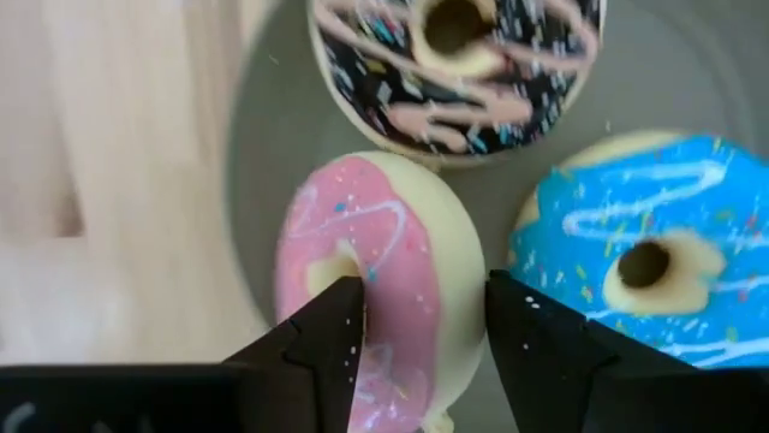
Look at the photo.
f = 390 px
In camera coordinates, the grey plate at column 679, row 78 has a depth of 123 mm.
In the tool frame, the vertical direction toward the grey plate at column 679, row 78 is up.
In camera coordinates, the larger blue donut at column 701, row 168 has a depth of 106 mm.
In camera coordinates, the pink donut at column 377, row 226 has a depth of 102 mm.
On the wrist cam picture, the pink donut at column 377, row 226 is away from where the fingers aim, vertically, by 18 mm up.
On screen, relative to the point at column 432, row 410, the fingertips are higher.
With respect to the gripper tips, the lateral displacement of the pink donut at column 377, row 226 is 13 mm left.
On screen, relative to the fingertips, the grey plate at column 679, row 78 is higher.
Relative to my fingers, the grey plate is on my right.
